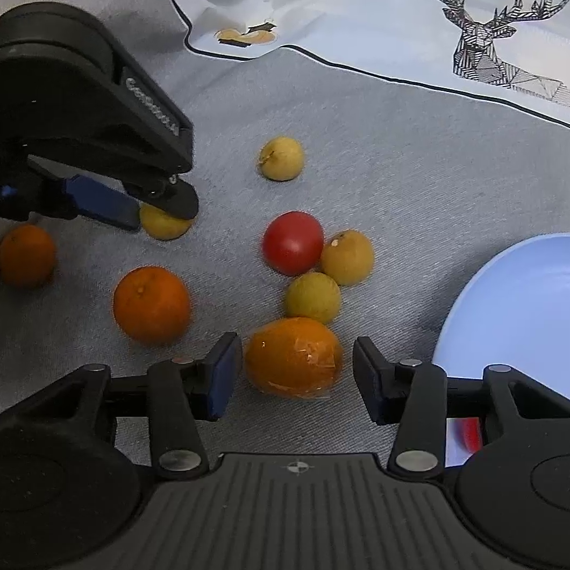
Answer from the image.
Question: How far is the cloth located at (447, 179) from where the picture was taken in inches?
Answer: The cloth located at (447, 179) sits about 9.6 inches away.

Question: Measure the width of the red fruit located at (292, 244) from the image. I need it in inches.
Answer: Probably around 1.2 inches.

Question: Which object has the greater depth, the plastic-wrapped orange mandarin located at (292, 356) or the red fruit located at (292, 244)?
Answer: I think the red fruit.

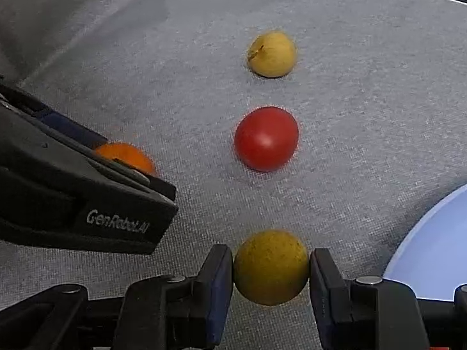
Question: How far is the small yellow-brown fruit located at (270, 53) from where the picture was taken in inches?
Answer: The small yellow-brown fruit located at (270, 53) sits about 10.6 inches away.

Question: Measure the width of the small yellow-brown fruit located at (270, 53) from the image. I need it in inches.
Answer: Probably around 1.1 inches.

